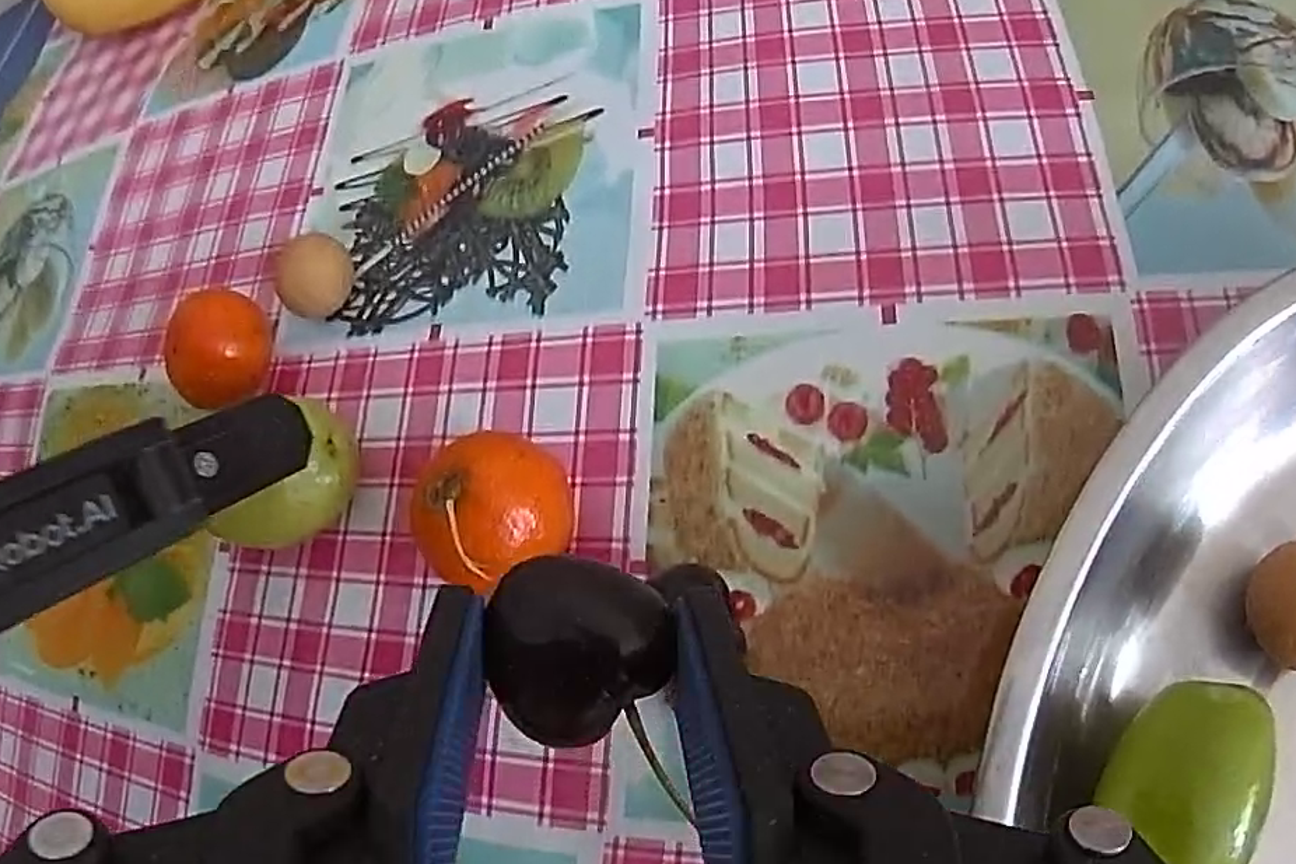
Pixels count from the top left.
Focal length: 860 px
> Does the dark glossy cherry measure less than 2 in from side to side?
yes
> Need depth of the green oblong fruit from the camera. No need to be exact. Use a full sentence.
The distance from the camera to the green oblong fruit is 4 in.
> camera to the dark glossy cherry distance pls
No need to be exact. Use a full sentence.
From the lens, the dark glossy cherry is about 4 in away.
